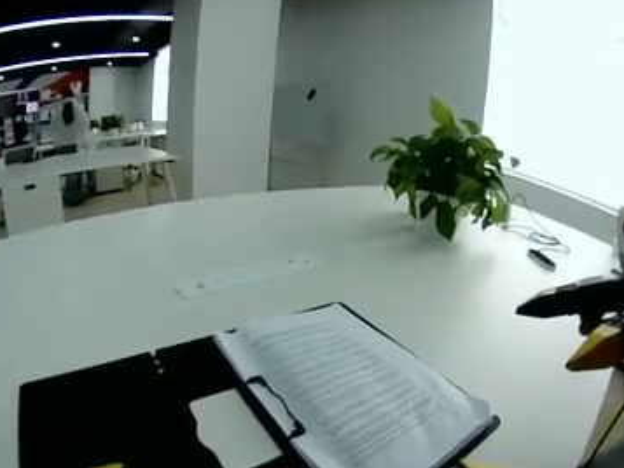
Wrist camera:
From where this photo was taken, how far away is pixel (430, 21)?
A) 4.62m
B) 2.52m
B

From where this photo was taken, how far away is pixel (126, 266)?
A) 0.66m
B) 0.41m
A

From where this photo was taken, how far away is pixel (390, 201)?
A) 1.40m
B) 2.06m
C) 3.04m
A

From where this photo was taken, how far away is pixel (387, 212)?
A) 1.23m
B) 2.18m
A

From where this photo was taken, how far away is pixel (271, 58)?
A) 2.95m
B) 5.44m
C) 1.60m
A

From where this photo was taken, how far away is pixel (402, 96)?
A) 2.84m
B) 5.72m
A

Let me know the depth of pixel (346, 95).
A) 3.23m
B) 5.93m
A

Pixel (271, 58) from pixel (390, 201), distance?
A) 2.19m
B) 8.80m
C) 4.39m
A

